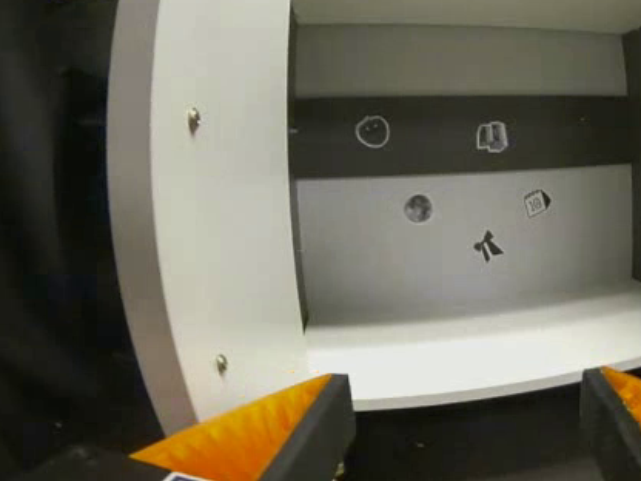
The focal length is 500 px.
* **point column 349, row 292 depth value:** 0.69 m
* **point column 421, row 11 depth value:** 0.53 m
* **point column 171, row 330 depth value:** 0.15 m
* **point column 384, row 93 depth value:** 0.63 m
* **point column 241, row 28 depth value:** 0.23 m
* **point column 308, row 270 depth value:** 0.69 m
